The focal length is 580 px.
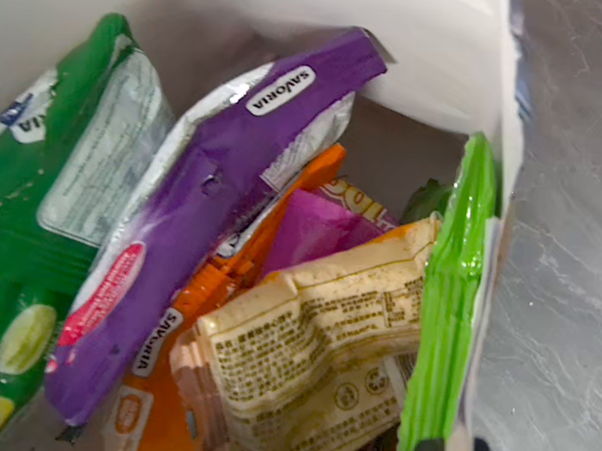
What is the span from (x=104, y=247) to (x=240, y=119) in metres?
0.052

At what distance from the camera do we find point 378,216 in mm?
224

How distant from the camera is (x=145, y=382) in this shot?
211mm

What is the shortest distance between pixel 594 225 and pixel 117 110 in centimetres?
23.9

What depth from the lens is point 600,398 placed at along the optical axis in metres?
0.284

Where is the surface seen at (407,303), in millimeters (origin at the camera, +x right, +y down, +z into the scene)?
(37, 24, 199)

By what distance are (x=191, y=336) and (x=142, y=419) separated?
0.109ft

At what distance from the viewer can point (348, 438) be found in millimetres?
210

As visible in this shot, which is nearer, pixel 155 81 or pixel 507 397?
pixel 155 81

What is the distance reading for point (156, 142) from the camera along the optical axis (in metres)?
0.196

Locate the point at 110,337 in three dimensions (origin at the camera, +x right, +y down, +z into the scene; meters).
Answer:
(-0.049, 0.027, 0.186)

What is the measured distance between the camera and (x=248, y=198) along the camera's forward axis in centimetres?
20.3

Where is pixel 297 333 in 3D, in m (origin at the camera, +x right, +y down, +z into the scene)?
(0.001, 0.031, 0.195)

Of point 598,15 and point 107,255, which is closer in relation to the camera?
point 107,255

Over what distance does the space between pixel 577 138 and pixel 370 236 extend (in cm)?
16.4

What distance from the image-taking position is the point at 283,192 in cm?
21.2

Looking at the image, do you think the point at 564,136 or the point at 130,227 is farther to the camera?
the point at 564,136

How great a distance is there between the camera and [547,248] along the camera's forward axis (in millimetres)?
305

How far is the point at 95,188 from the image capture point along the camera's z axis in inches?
7.48

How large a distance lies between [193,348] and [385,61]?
106 millimetres
